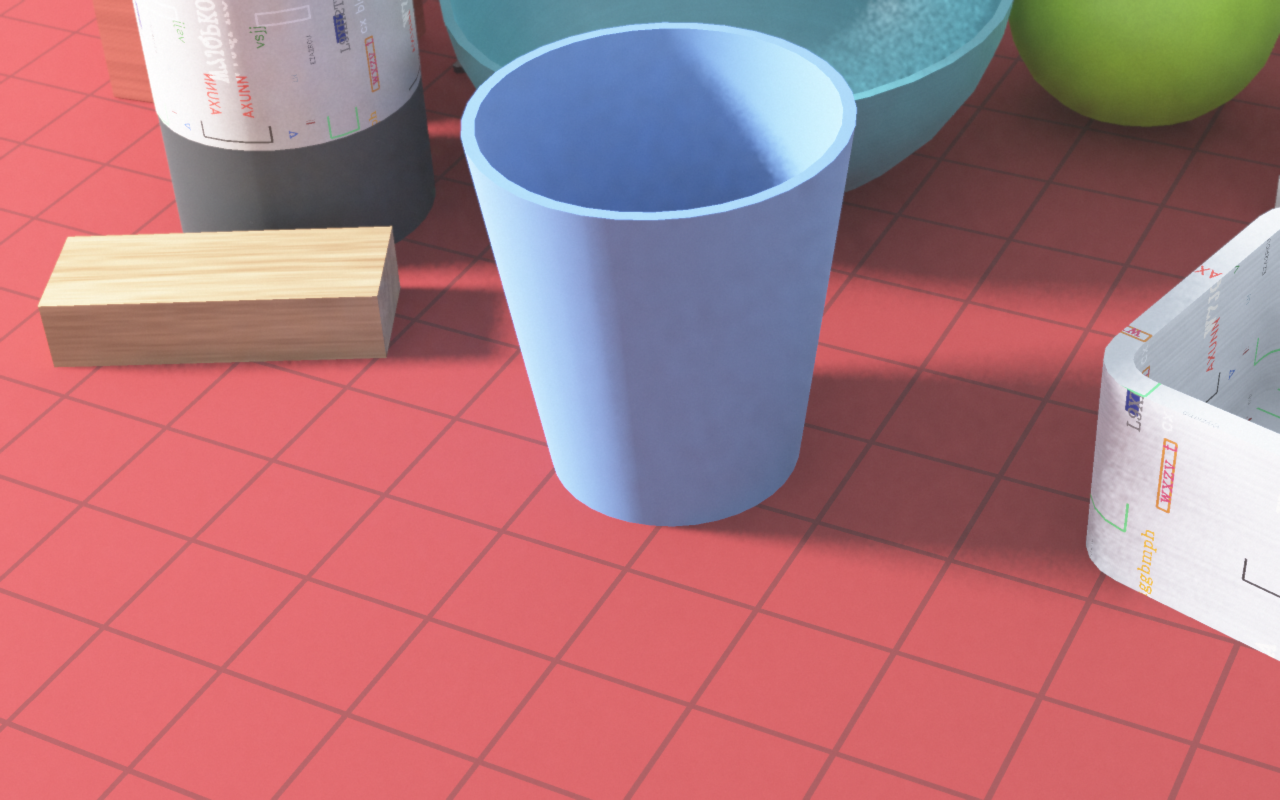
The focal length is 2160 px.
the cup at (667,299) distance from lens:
46 centimeters
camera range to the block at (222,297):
57 centimeters
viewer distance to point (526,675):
48 centimeters
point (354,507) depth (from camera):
53 centimeters
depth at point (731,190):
53 centimeters
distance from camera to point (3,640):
50 centimeters
